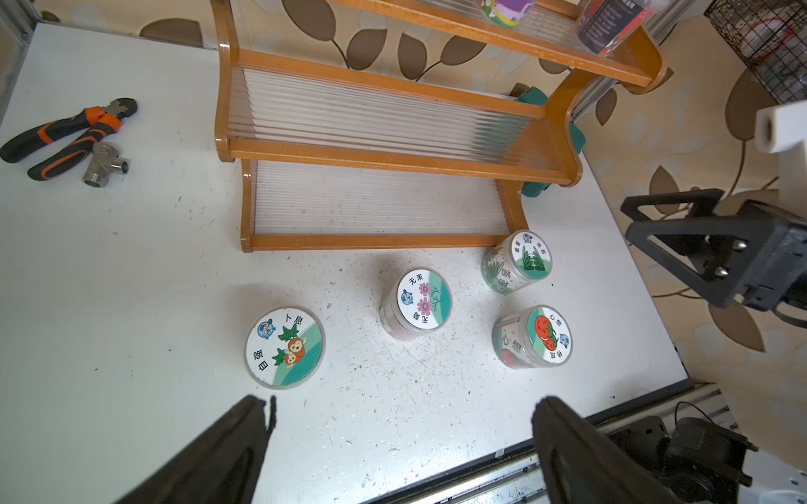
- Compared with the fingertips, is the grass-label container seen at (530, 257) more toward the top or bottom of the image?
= Top.
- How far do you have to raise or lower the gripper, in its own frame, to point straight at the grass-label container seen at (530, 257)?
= 12.5 cm down.
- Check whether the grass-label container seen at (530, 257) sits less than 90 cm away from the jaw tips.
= Yes.
